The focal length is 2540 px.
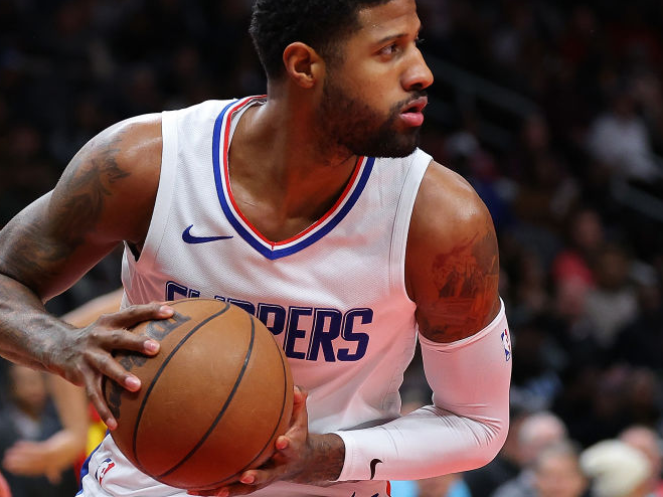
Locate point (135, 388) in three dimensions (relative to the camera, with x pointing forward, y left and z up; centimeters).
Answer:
(523, 40, -29)

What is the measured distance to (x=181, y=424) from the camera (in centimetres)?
531

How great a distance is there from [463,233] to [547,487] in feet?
26.5

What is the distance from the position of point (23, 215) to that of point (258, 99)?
0.77 metres

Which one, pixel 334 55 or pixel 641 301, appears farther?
pixel 641 301

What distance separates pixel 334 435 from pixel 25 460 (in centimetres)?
377

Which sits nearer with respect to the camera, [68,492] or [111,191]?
[111,191]

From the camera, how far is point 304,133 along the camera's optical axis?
20.3 ft

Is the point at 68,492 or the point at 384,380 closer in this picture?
the point at 384,380

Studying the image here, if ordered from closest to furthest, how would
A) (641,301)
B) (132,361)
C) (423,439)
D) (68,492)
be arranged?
1. (132,361)
2. (423,439)
3. (68,492)
4. (641,301)

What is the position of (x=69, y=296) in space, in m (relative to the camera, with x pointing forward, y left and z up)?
(18.51, 1.91, -0.35)

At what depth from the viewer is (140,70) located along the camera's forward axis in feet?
70.8

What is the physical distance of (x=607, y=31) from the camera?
28.8 meters

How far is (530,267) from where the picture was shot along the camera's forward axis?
69.6ft

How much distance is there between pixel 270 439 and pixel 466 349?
865mm

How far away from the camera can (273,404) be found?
5.47 metres

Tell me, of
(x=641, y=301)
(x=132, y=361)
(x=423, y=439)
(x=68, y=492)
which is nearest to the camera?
(x=132, y=361)

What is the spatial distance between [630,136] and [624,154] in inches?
9.1

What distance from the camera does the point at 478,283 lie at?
20.0 feet

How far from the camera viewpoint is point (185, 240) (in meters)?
6.14

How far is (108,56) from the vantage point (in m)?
22.3

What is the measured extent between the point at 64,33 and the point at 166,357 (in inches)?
659

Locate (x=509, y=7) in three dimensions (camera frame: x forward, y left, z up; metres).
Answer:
(28.07, -1.97, 2.66)
